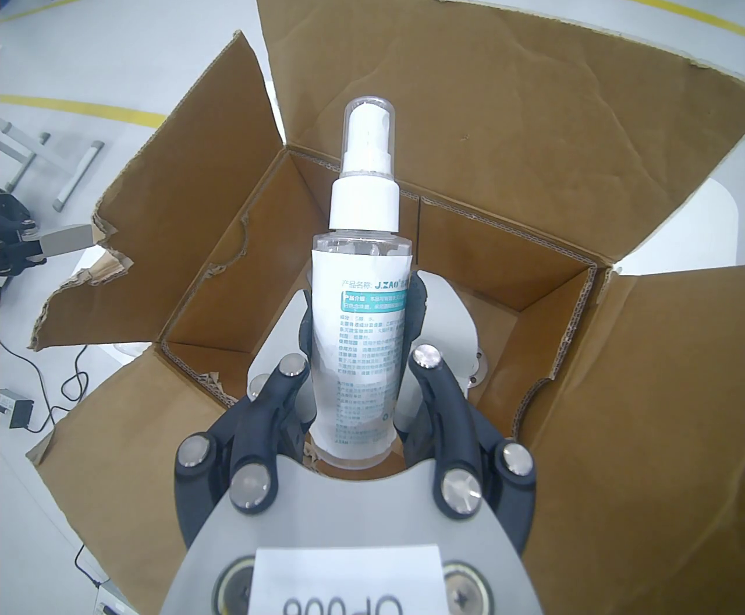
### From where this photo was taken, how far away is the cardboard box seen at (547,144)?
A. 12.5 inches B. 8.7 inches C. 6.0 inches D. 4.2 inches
C

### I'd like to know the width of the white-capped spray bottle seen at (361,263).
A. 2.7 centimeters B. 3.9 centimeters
B

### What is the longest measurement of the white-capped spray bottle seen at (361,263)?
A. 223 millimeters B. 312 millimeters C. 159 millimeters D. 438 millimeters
C

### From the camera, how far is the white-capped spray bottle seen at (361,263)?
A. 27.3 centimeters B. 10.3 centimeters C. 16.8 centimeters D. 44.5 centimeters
B

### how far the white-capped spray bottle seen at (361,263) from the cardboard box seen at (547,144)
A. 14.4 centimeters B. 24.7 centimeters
A

